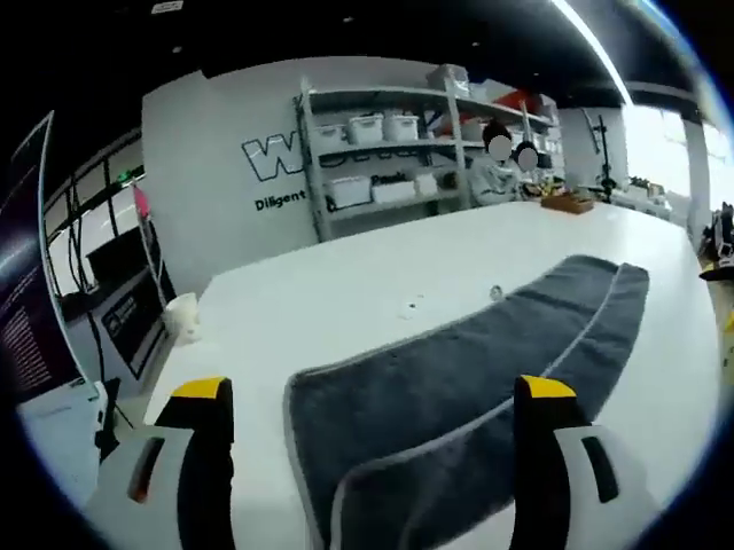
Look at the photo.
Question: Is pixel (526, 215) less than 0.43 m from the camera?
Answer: No.

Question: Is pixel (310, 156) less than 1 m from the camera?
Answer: No.

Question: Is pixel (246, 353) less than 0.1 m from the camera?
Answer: No.

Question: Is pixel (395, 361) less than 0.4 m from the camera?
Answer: Yes.

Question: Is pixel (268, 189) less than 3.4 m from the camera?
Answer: Yes.

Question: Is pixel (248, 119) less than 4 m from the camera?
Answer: Yes.

